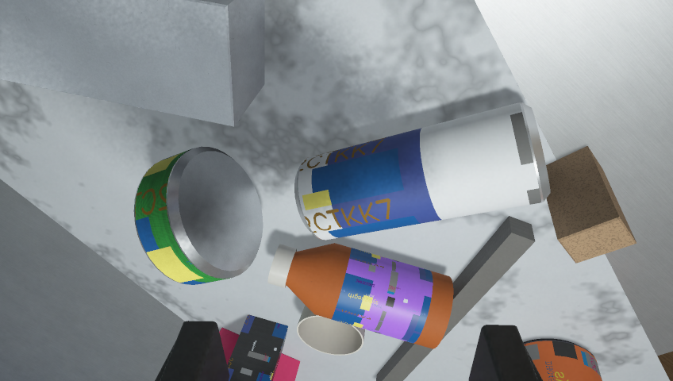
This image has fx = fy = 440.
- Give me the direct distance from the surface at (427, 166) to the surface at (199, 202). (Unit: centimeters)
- 13.3 cm.
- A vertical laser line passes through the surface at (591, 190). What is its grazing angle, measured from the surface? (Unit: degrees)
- 0°.
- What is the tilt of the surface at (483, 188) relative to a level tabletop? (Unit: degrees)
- 7°.
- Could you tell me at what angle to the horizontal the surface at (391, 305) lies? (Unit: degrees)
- 42°.
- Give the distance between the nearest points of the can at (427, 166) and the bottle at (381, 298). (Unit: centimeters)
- 2.7 cm.
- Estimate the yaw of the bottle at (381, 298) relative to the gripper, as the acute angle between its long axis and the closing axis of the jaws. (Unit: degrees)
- 13°.
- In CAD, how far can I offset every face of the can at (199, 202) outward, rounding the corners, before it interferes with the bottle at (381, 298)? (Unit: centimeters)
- 1.4 cm.
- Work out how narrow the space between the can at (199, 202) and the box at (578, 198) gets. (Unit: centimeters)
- 18.0 cm.
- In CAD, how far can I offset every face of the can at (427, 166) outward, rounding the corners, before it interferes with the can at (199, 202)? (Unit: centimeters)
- 4.8 cm.
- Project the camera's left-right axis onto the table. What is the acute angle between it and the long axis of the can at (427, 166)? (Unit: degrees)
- 24°.
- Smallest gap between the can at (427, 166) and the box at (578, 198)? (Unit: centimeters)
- 0.5 cm.
